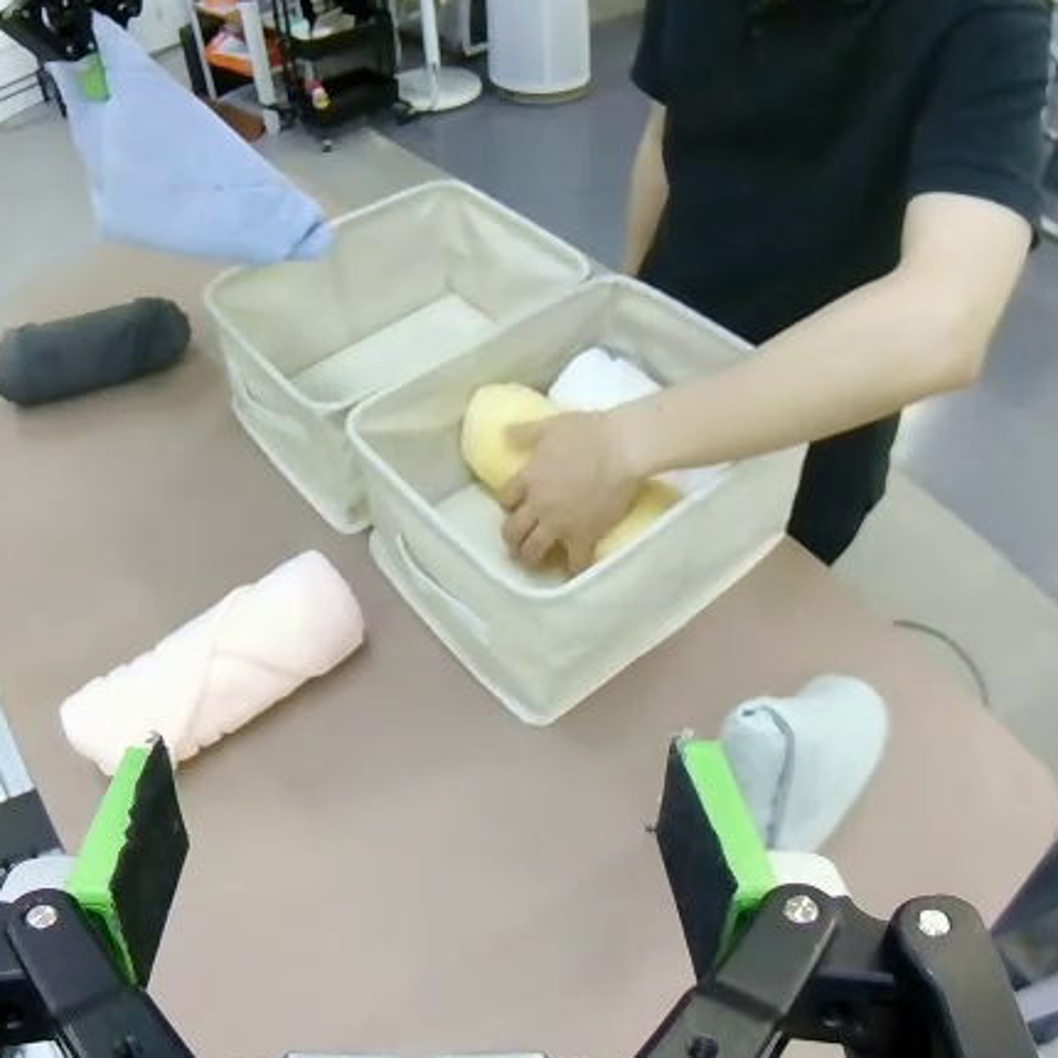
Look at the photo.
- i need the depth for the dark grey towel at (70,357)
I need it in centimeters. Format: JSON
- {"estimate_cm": 85.3}
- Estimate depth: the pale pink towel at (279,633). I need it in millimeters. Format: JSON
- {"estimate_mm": 601}
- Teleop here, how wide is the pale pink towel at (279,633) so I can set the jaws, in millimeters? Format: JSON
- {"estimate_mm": 78}
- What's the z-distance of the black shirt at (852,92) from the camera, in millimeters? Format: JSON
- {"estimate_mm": 543}
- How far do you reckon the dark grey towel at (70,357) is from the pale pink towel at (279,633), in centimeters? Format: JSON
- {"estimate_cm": 43.0}
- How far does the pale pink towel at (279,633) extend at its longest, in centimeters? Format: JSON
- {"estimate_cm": 21.6}
